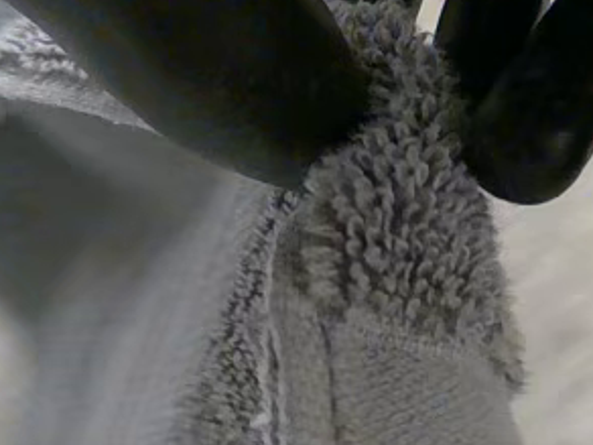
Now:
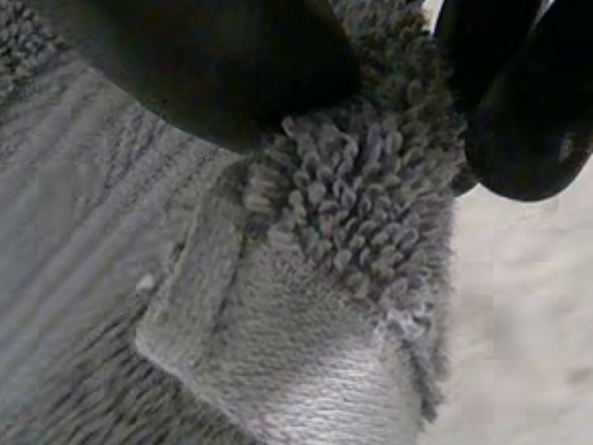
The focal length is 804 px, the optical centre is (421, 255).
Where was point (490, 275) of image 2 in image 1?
out of view
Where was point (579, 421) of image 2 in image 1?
out of view
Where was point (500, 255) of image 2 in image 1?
out of view
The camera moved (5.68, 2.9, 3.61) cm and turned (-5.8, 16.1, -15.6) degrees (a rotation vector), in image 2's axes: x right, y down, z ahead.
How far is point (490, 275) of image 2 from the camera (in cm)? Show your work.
Match in image 1: out of view, so can't triangulate
Estimated depth ≈ 55.2 cm
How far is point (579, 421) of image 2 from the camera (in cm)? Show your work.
Match in image 1: out of view, so can't triangulate
Estimated depth ≈ 54.0 cm
